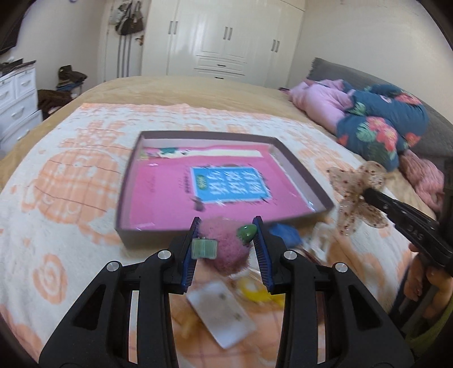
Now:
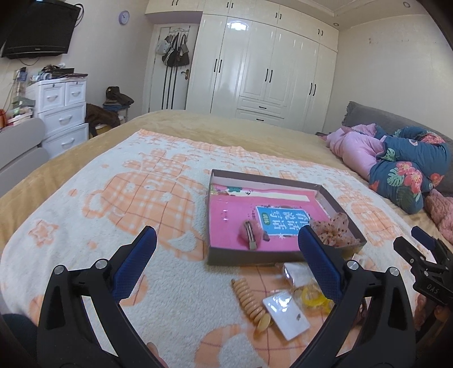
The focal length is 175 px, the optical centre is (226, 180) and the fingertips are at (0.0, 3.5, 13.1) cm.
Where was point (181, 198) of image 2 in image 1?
[106, 170]
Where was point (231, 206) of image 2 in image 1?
[161, 171]
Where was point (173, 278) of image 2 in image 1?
[89, 270]
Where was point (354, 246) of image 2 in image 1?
[317, 214]
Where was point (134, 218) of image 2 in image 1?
[60, 203]
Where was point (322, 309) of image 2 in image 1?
[272, 303]
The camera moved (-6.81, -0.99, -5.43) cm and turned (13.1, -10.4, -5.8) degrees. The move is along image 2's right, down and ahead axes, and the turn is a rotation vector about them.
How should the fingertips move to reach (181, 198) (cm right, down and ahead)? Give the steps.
In image 1: (106, 170)
Lens distortion: too large to triangulate
Depth ≈ 33.3 cm
Right of the camera ≈ -8.8 cm
Down from the camera ≈ 3.4 cm
From the fingertips = (right, down, depth) - fingertips = (-8.8, 3.4, 33.3) - (0.0, 3.5, 13.1) = (-8.8, -0.1, 20.2) cm
Between the fingers? no
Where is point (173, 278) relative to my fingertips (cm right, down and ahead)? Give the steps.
In image 1: (89, 270)
Lens distortion: too large to triangulate
Depth ≈ 18.1 cm
Right of the camera ≈ -6.4 cm
Down from the camera ≈ 12.0 cm
From the fingertips = (right, down, depth) - fingertips = (-6.4, 12.0, 18.1) - (0.0, 3.5, 13.1) = (-6.4, 8.5, 5.0) cm
Between the fingers? no
